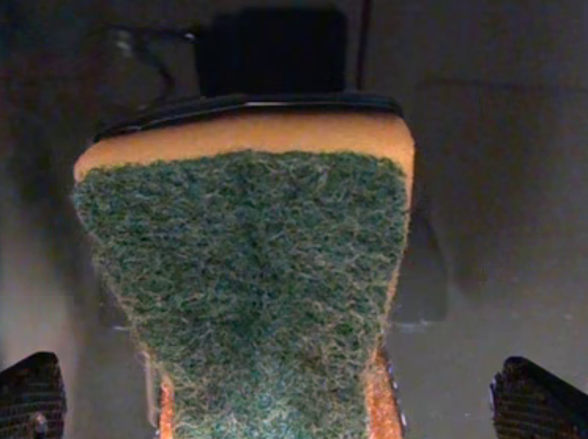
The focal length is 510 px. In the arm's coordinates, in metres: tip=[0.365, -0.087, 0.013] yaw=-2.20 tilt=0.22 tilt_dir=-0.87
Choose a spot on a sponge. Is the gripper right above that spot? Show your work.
Sponge: pixel (241, 208)
Spot straight below the gripper: (273, 382)
Gap right in the image ≈ -0.006 m
Gap up in the image ≈ 0.037 m
Image right, in the arm's axes = (cos(yaw), sin(yaw)) = (cos(-2.20), sin(-2.20)) = (-0.589, -0.808)
Image up, in the arm's axes = (-sin(yaw), cos(yaw)) = (0.808, -0.589)
Move = gap right × image right + gap up × image up = -0.006 × (-0.589, -0.808) + 0.037 × (0.808, -0.589) = (0.033, -0.017) m
Target = tip + move = (0.365, -0.087) + (0.033, -0.017) = (0.398, -0.104) m
Length of the move = √(0.033² + (-0.017)²) = 0.037 m
Lined up (within 0.02 m)? 0.037 ≥ 0.02, so no
